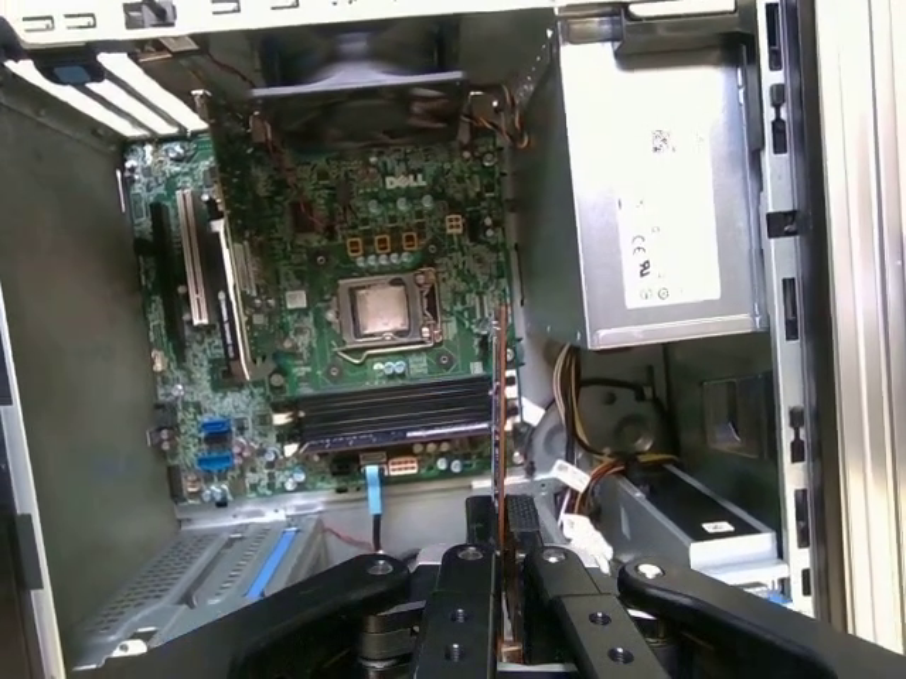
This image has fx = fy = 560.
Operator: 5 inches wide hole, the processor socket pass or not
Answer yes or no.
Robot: Yes
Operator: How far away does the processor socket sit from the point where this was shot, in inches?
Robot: I'd say 14.7 inches.
